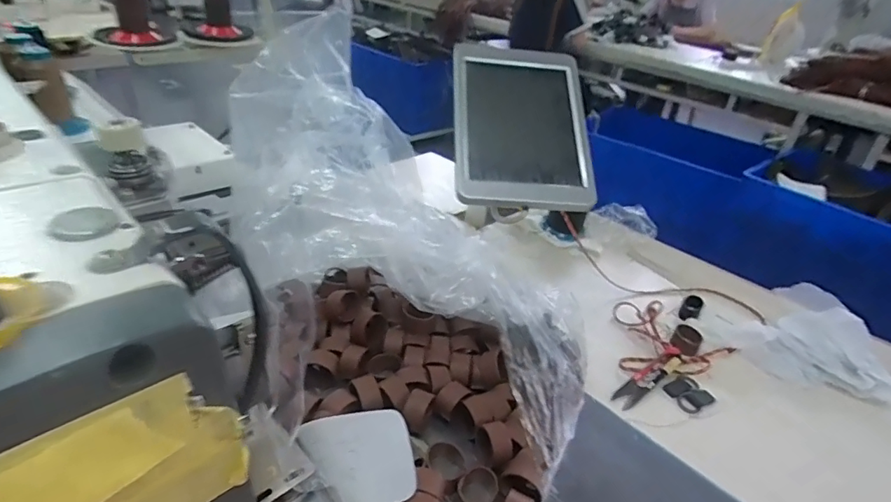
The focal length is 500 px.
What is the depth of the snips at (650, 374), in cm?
52.0
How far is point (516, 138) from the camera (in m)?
0.551
